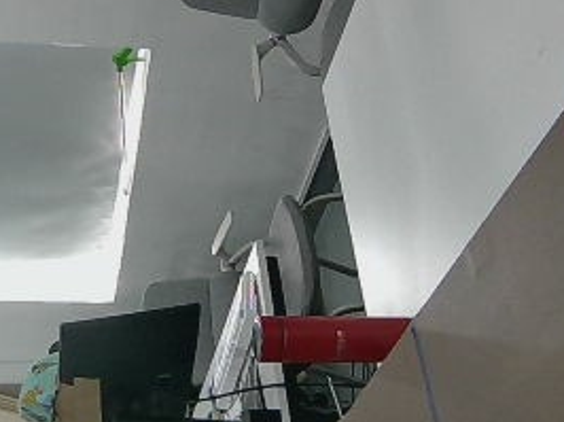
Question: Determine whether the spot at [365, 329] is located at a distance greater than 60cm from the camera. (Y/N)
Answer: Y

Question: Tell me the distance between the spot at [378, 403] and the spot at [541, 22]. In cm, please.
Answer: 50.6cm

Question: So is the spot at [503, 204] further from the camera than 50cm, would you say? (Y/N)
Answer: Y

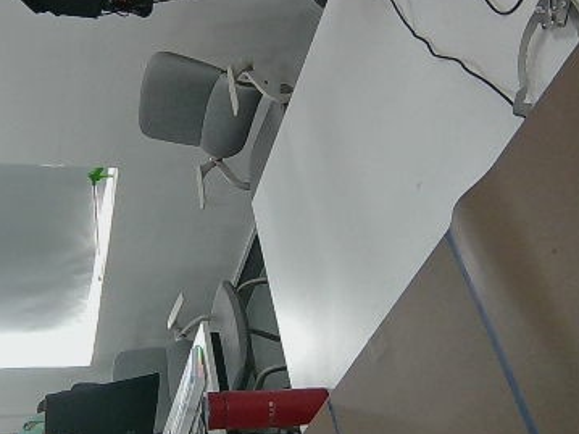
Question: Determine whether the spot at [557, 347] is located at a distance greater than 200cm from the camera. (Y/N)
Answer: N

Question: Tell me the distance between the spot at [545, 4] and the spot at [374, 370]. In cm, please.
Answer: 47.9cm

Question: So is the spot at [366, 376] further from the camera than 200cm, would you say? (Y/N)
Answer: N

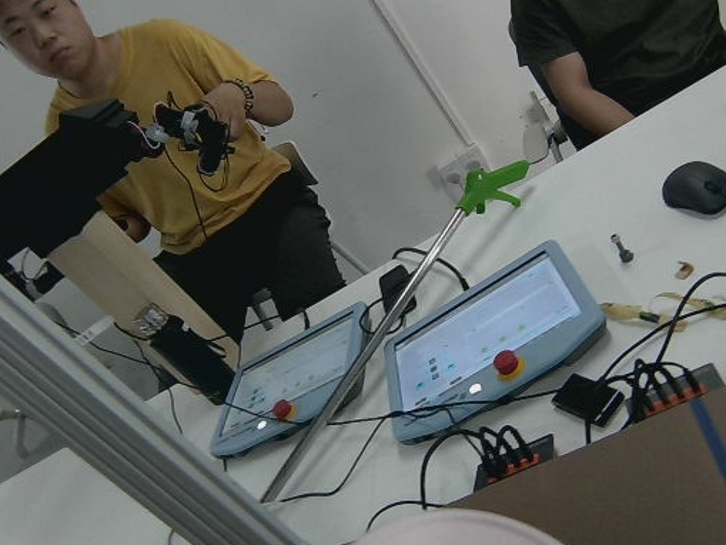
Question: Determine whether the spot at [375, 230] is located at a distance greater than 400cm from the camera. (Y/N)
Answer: N

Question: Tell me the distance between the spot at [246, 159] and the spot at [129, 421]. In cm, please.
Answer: 118.3cm

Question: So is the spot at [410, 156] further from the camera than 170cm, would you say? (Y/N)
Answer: Y

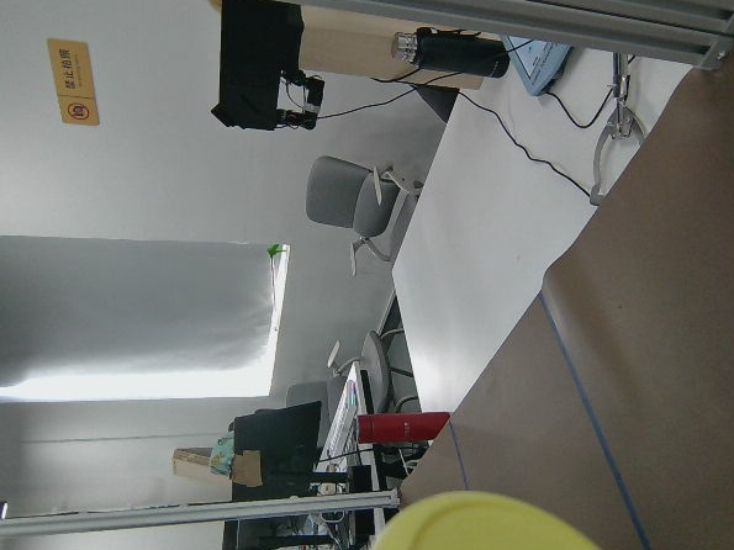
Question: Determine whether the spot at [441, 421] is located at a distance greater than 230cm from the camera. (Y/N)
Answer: N

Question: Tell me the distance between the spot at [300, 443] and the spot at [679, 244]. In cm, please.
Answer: 183.0cm

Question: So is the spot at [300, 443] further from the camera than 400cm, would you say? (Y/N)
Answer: N

